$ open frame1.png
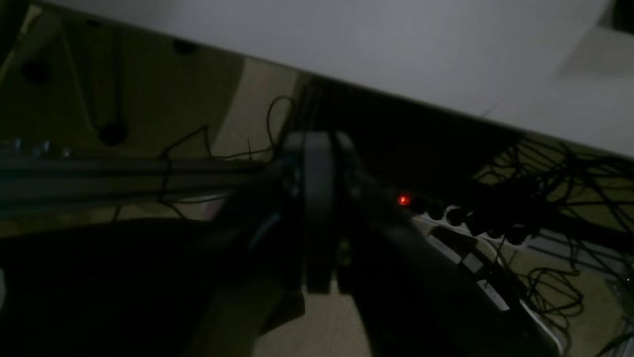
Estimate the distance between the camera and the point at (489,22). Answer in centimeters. 19.6
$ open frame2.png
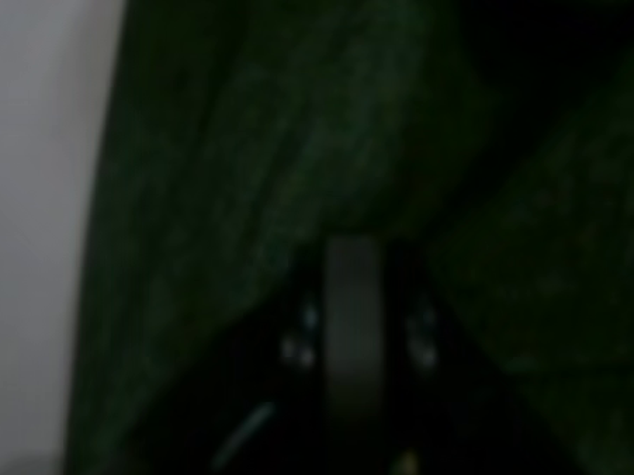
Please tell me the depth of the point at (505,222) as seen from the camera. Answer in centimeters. 11.9
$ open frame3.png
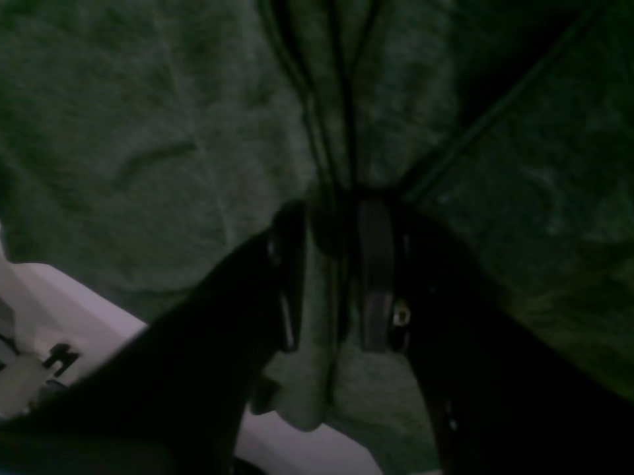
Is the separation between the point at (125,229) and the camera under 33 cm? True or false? true
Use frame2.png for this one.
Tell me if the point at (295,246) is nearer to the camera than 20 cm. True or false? true
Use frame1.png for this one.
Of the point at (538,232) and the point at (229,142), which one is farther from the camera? point at (229,142)
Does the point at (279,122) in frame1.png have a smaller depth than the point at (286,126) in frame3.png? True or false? false
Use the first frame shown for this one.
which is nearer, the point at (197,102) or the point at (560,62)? point at (560,62)
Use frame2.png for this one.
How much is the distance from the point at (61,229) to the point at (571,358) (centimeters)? 8.1
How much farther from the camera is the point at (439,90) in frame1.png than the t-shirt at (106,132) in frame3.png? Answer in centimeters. 7.2
